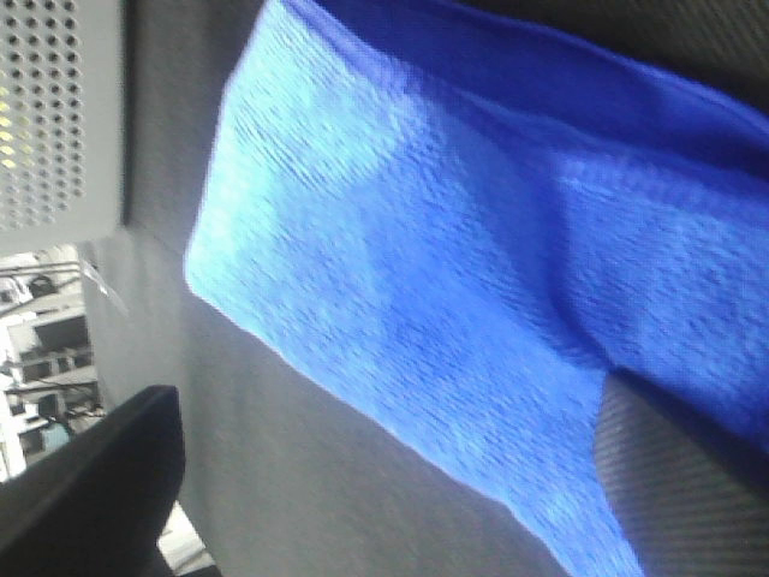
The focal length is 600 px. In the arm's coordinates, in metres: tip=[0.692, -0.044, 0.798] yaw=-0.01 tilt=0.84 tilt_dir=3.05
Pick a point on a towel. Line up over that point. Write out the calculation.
Towel: at (550, 222)
Spot straight below the gripper: (542, 345)
Offset right in the image ≈ 0.009 m
Offset up in the image ≈ 0.037 m
Image right, in the arm's axes = (cos(yaw), sin(yaw)) = (cos(-0.01), sin(-0.01)) = (1.000, -0.010)
Image up, in the arm's axes = (-sin(yaw), cos(yaw)) = (0.010, 1.000)
Move = offset right * image right + offset up * image up = 0.009 * (1.000, -0.010) + 0.037 * (0.010, 1.000) = (0.009, 0.037) m
Goal = tip + move = (0.692, -0.044) + (0.009, 0.037) = (0.701, -0.007) m
Distance to move = sqrt(0.009^2 + 0.037^2) = 0.038 m
Lined up before the move (within 0.02 m)? 0.038 >= 0.02, so no
